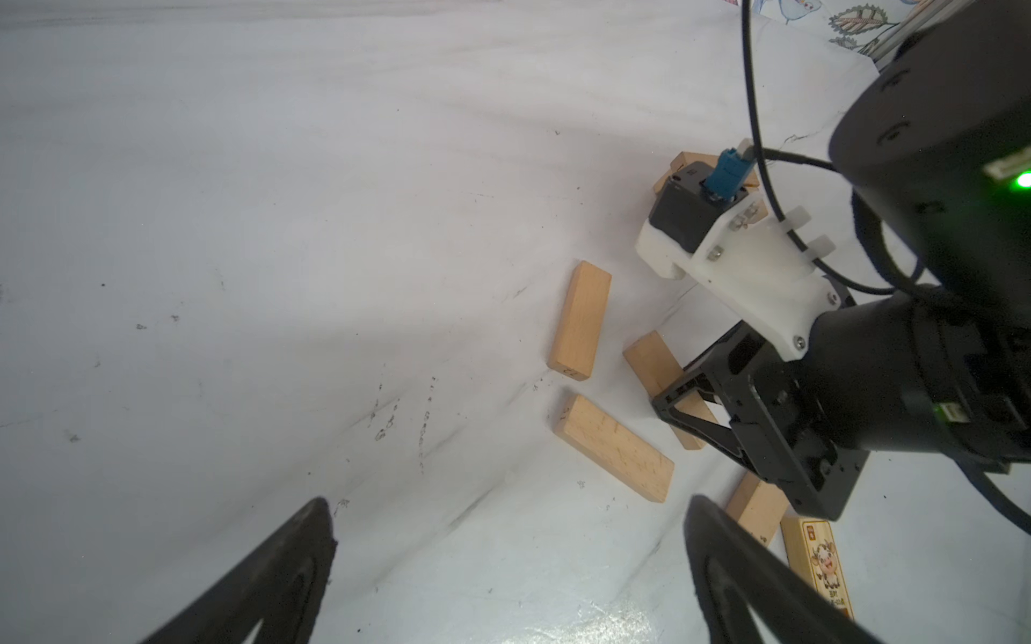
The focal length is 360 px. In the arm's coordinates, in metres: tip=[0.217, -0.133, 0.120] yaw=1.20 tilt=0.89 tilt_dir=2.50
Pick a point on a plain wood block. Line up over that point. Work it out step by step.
Plain wood block: at (757, 506)
Where the gripper would land: (442, 494)
Offset right in the picture ≈ 0.204 m
Offset up in the picture ≈ -0.012 m
Picture right, in the arm's axes = (cos(yaw), sin(yaw)) = (cos(1.20), sin(1.20)) = (0.362, 0.932)
Picture up, in the arm's axes = (-sin(yaw), cos(yaw)) = (-0.932, 0.362)
Move = offset right × picture right + offset up × picture up = 0.204 × (0.362, 0.932) + (-0.012) × (-0.932, 0.362) = (0.085, 0.186) m
New position = tip + move = (0.217, -0.133) + (0.085, 0.186) = (0.302, 0.053) m
Length of the move = √(0.085² + 0.186²) = 0.205 m
Lined up already (within 0.02 m)? 0.205 ≥ 0.02, so no
